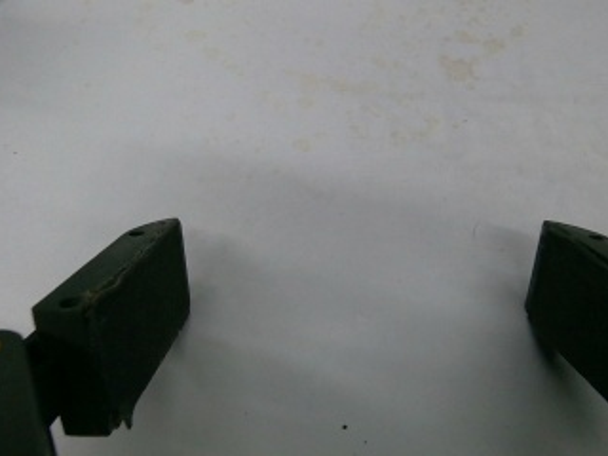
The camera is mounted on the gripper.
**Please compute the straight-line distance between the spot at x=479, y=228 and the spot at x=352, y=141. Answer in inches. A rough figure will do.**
2 inches

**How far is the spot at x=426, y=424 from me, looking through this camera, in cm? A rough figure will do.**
9 centimetres

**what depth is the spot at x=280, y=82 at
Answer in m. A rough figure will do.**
0.14 metres

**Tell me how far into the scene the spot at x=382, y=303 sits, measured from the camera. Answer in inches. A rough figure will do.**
4 inches

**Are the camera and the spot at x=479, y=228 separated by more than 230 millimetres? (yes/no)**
no

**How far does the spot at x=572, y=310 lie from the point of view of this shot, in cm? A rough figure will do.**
8 centimetres

